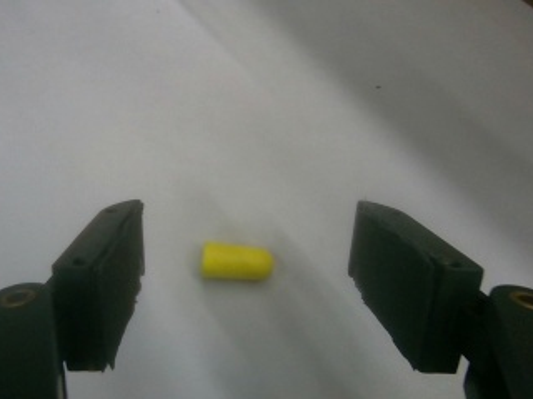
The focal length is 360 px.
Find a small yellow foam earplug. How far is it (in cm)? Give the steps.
Location: (235, 261)
Edges: (202, 260), (272, 263)
Apparent size = √((272 - 202)² + (263 - 260)²) = 70 px
Physical size ≈ 2.4 cm
Depth = focal length · physical size / apparent size = 360 · 2.4 / 70 = 12.3 cm
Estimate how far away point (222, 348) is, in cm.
12.5
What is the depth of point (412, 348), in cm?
7.3
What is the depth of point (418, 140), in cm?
14.8
